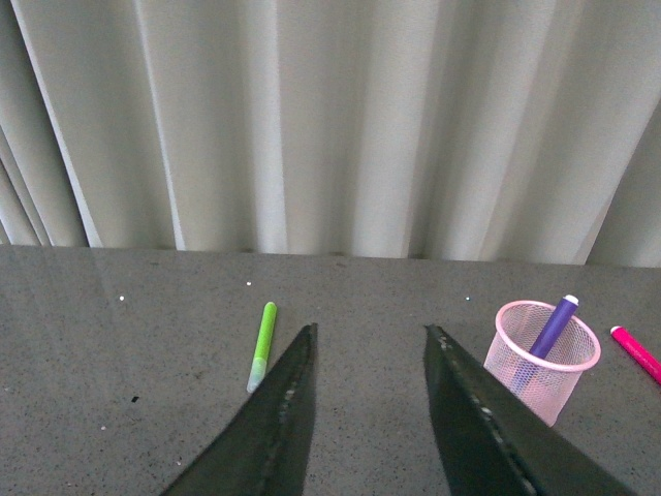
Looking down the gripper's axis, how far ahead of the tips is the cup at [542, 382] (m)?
About 0.176 m.

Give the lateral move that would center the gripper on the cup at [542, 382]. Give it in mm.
178 mm to the right.

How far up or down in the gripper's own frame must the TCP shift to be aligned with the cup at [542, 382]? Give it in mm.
208 mm down.

